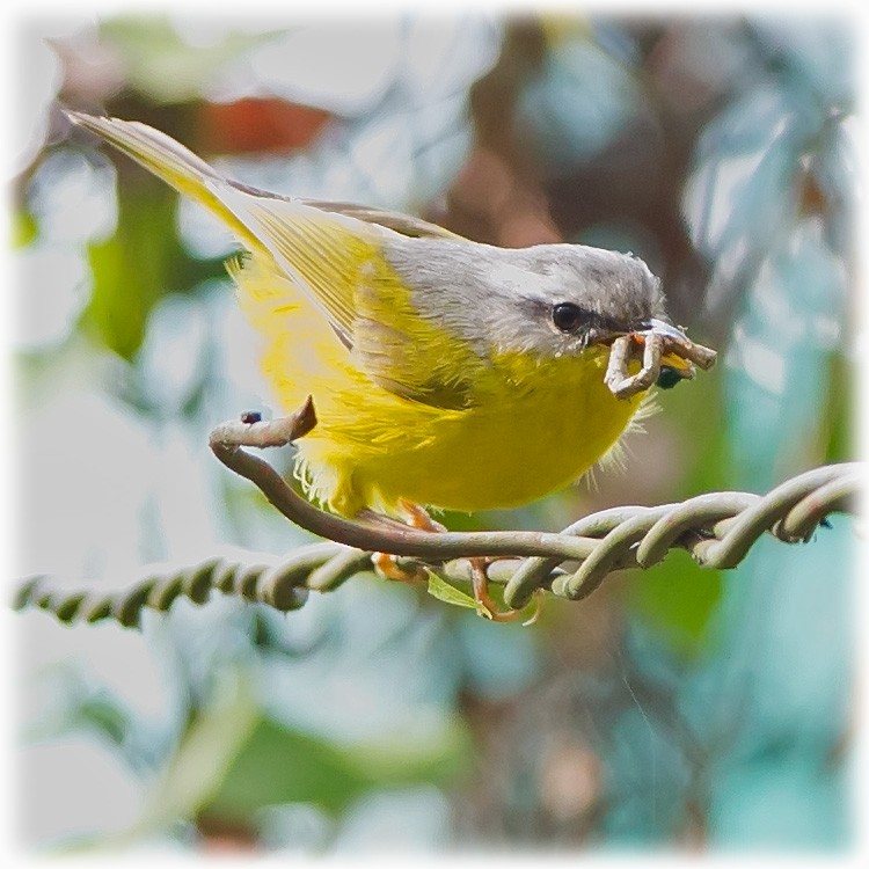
The true width of the bird is 0.054 meters.
